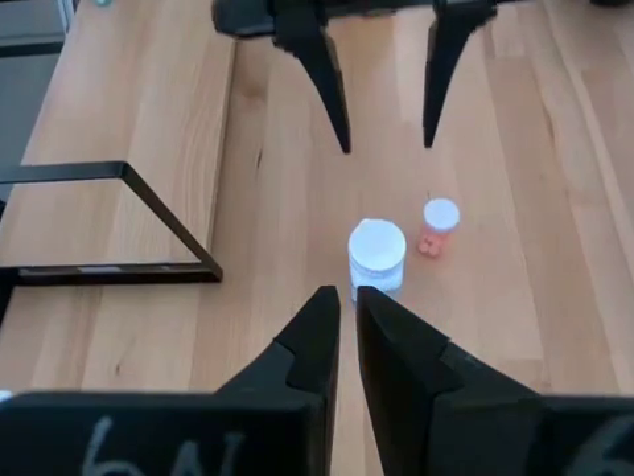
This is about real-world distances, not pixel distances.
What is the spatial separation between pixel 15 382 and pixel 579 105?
589 mm

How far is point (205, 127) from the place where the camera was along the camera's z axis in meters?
0.41

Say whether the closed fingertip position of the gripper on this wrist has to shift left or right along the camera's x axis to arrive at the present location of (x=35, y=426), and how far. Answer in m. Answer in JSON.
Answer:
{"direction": "left", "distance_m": 0.031}

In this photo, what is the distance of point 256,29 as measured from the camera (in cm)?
23.4

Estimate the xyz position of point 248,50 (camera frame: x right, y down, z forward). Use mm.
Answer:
(-81, -223, 504)

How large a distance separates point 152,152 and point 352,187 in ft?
0.63

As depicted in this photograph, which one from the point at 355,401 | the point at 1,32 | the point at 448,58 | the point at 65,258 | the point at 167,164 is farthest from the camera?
the point at 1,32

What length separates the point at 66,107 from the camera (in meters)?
0.43

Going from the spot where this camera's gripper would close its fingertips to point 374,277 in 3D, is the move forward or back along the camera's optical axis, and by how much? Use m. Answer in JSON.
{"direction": "forward", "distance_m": 0.183}

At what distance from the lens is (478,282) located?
0.36m

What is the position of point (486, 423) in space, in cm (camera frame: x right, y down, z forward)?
(1.8, 2.0, 4.6)

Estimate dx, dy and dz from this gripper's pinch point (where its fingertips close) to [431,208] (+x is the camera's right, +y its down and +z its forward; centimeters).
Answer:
(7.9, -4.0, 21.7)

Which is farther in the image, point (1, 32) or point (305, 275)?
point (1, 32)

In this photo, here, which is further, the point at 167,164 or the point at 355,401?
the point at 167,164

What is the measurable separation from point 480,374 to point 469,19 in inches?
8.30

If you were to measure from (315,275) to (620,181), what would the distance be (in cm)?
29.0

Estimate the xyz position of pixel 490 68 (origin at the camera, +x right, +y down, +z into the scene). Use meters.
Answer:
(0.187, -0.183, 0.461)

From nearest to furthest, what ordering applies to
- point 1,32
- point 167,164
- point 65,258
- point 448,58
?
1. point 448,58
2. point 65,258
3. point 167,164
4. point 1,32

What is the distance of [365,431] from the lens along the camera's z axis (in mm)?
323

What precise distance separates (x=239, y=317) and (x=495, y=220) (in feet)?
0.80

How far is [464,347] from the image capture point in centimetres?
34.3

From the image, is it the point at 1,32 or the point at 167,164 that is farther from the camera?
the point at 1,32

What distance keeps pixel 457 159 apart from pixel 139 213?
0.986 ft

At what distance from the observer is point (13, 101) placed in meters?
1.77

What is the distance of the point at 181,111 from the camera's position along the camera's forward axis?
417 millimetres

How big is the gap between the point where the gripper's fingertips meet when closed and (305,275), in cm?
27.1

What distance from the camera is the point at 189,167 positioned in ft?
1.27
